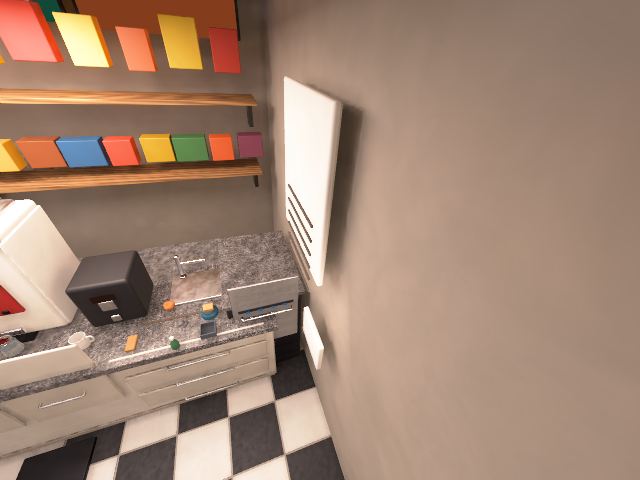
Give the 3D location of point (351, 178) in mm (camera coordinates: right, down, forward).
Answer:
(139, -272, 1117)

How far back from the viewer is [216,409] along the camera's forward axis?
2322mm

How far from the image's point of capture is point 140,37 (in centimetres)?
182.1

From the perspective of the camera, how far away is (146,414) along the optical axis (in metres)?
2.236

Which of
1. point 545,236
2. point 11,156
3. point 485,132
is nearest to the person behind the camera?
point 545,236

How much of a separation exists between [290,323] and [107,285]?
4.535 feet

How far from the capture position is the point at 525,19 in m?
0.425

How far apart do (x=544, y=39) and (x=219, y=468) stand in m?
2.913

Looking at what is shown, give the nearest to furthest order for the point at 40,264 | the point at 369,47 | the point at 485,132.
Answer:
the point at 485,132, the point at 369,47, the point at 40,264

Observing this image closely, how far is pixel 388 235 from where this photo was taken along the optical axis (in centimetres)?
91.0

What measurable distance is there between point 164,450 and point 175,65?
3097 millimetres

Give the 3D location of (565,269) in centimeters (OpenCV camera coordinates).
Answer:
(41.4, 5.0, 42.5)

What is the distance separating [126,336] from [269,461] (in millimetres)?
1511

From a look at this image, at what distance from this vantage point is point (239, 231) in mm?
3545

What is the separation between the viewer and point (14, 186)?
6.760ft

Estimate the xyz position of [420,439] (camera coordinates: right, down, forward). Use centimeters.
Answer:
(36.5, 72.4, 91.6)

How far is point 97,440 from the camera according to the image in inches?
82.31

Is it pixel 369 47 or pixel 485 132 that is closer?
pixel 485 132

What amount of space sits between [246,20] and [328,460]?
3.866m

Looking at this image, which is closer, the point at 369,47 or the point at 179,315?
the point at 369,47

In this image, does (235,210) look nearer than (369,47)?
No

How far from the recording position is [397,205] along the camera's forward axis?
0.834 meters

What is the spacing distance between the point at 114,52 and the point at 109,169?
3.255 feet
